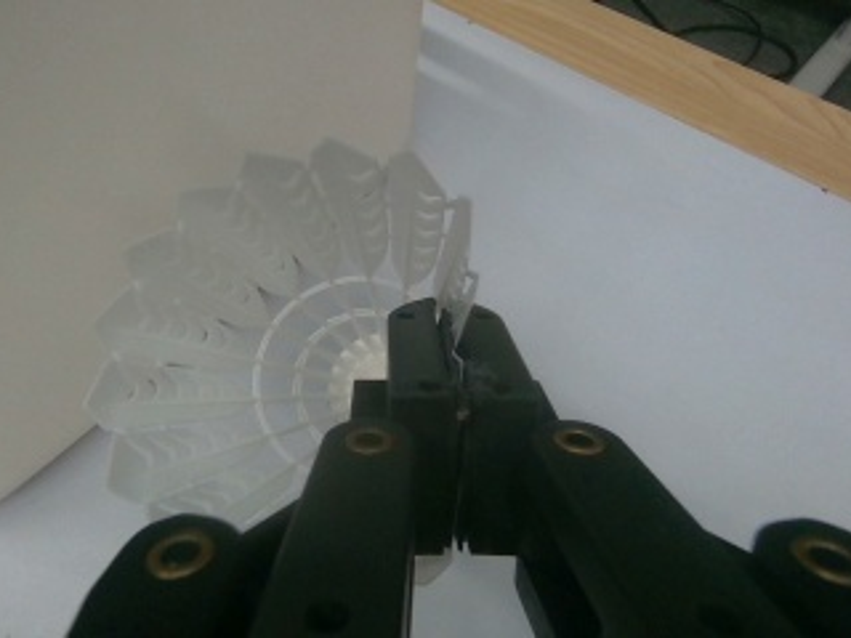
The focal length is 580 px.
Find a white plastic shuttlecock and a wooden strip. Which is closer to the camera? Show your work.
White plastic shuttlecock: at (243, 325), depth ≈ 15.3 cm
Wooden strip: at (839, 150), depth ≈ 30.6 cm
Depths: 15.3 < 30.6
Closer to the camera: white plastic shuttlecock
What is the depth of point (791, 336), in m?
0.225
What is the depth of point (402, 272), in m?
0.161
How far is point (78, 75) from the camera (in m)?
0.112
